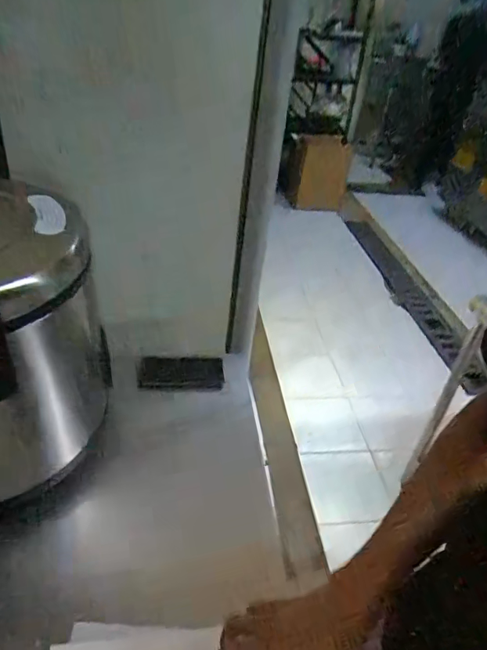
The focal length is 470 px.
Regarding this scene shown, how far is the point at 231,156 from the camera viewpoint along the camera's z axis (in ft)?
3.814

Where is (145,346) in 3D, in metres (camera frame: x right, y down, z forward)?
(-0.214, 0.047, 1.014)

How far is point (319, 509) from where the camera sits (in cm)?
210.9

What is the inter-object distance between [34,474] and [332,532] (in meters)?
1.169

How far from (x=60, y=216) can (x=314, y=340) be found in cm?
169.0

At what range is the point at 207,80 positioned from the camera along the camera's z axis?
2.497 feet

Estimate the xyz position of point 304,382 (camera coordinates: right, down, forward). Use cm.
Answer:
(27.4, 25.6, 207.3)

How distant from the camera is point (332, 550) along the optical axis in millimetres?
1531

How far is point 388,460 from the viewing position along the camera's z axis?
7.420 ft

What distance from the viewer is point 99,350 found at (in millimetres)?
850

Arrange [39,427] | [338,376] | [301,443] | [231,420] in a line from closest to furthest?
1. [39,427]
2. [231,420]
3. [301,443]
4. [338,376]

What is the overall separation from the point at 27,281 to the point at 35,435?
260 mm

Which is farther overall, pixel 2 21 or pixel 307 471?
pixel 307 471

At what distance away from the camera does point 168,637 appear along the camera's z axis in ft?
1.793

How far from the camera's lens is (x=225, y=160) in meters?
1.148

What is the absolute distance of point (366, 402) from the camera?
7.244ft

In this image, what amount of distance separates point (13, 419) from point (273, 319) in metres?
1.481

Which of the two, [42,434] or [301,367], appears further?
[301,367]

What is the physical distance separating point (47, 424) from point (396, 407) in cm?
196.2

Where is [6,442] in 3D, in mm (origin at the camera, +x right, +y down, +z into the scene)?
(-314, 156, 616)

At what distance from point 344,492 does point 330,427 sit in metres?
0.337

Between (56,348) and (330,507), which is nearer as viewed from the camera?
(56,348)

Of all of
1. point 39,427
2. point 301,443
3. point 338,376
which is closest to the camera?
point 39,427
